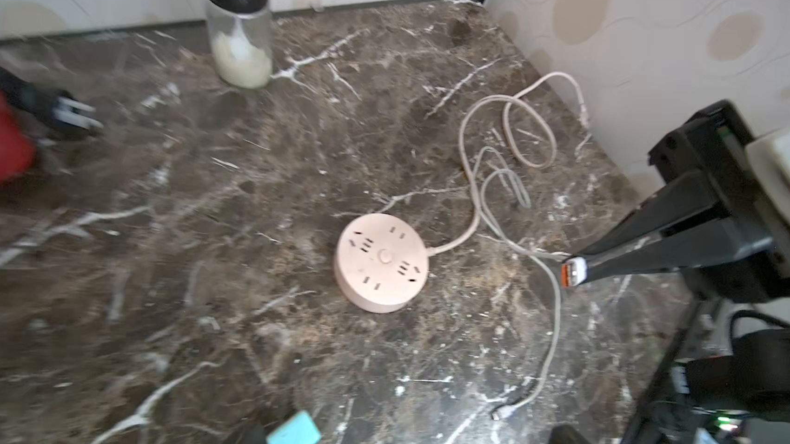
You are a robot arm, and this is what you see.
the round pink power strip width (real)	99 millimetres
the round pink power strip depth value	337 millimetres
